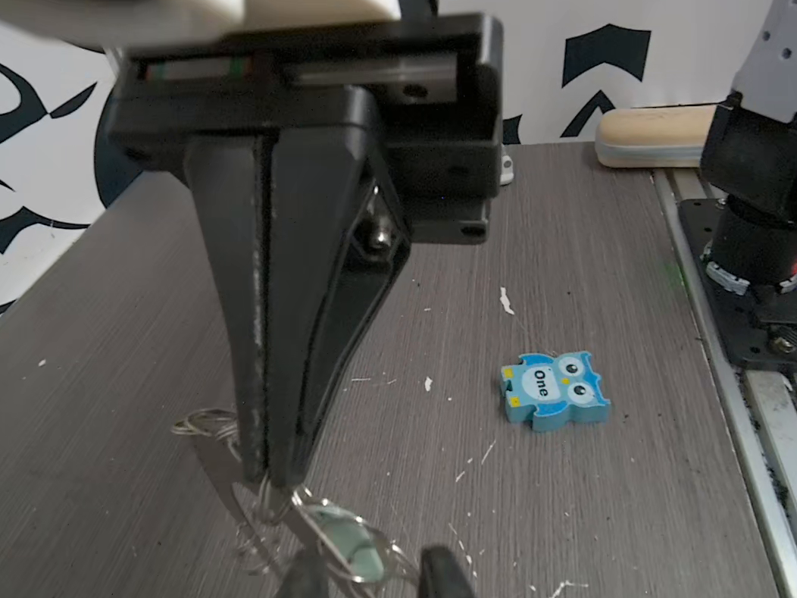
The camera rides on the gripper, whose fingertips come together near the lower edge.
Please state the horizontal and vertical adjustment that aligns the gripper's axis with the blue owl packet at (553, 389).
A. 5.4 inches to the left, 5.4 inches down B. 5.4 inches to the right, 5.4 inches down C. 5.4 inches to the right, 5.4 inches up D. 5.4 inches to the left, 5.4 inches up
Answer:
B
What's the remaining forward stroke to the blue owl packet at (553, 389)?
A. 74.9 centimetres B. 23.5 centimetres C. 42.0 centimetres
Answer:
B
